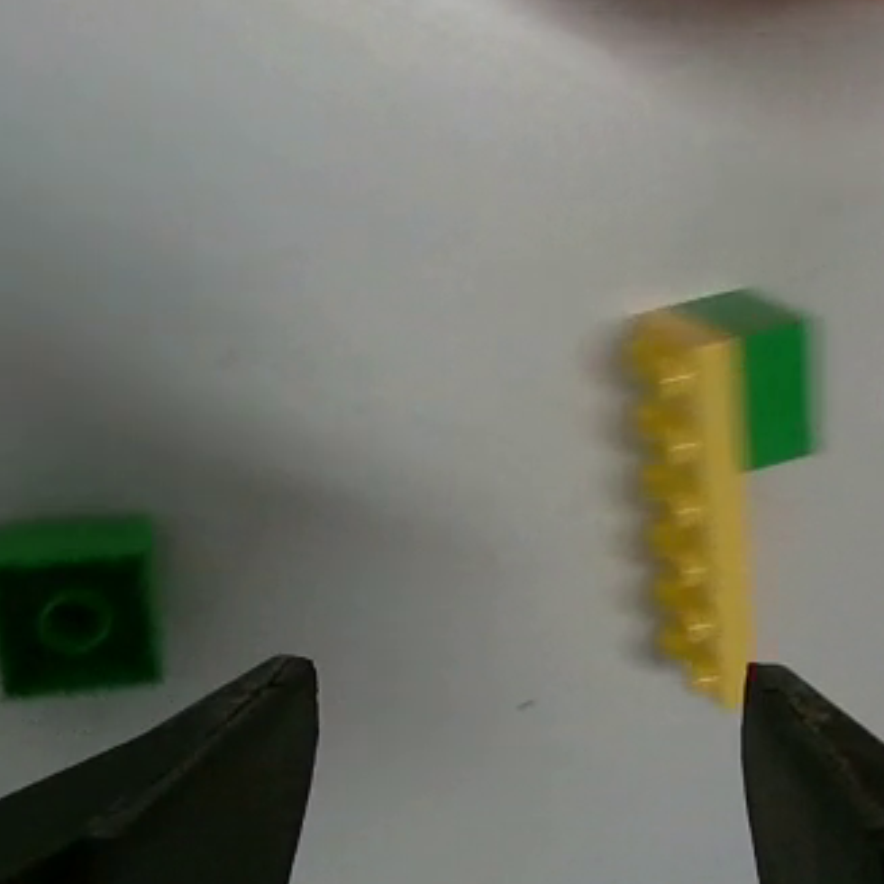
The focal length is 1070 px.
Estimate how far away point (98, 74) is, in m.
0.193
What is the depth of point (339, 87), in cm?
20.7
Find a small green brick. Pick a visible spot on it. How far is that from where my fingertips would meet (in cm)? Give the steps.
Where the fingertips would meet: pixel (525, 682), depth: about 14.9 cm
Small green brick: pixel (71, 604), depth: about 21.3 cm
Ahead = object depth - fingertip depth = 21.3 - 14.9 = 6.4 cm
Right of the fingertips: about -9.4 cm
Down from the fingertips: about -0.8 cm
Distance = sqrt(ahead^2 + right^2 + down^2) = sqrt(6.4^2 + (-9.4)^2 + (-0.8)^2) = 11.4 cm
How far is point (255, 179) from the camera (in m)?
0.209
